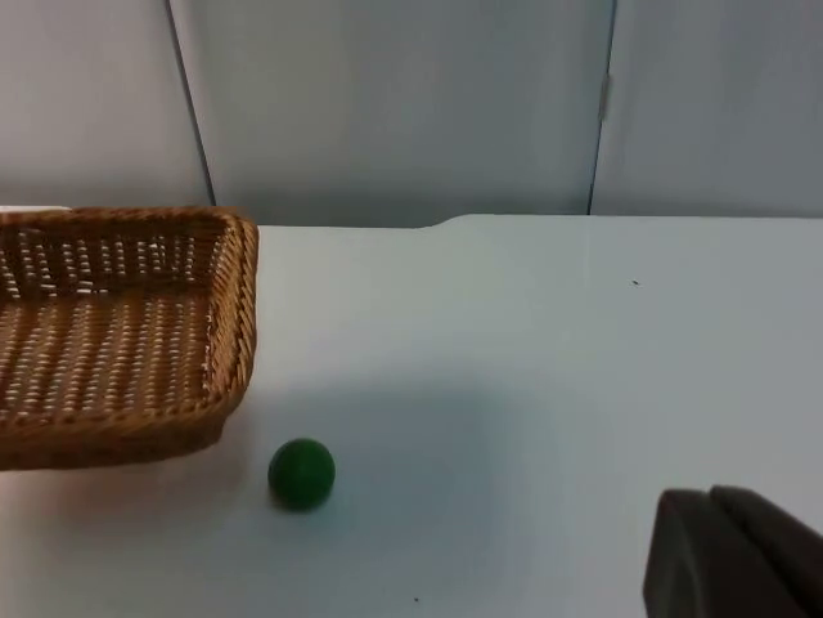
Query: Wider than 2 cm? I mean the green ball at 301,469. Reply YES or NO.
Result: YES
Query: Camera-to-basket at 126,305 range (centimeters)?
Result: 60.7
